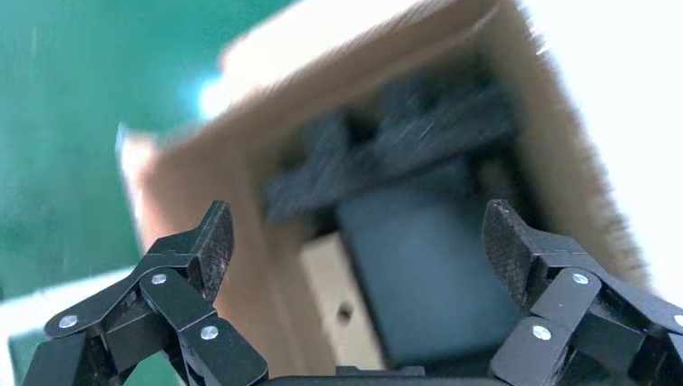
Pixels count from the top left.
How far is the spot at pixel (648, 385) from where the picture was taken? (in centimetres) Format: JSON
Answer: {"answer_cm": 9.3}
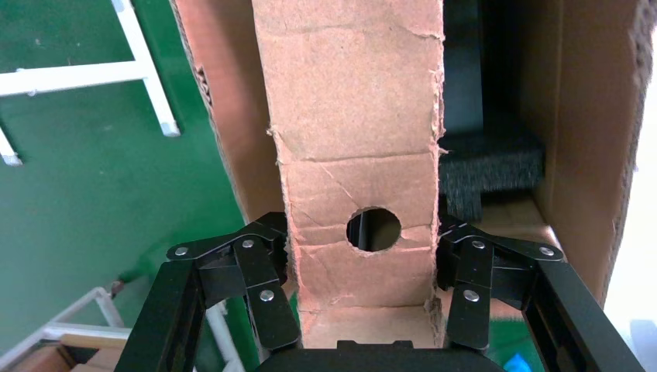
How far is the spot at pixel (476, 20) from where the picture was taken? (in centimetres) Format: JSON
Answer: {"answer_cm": 41.7}
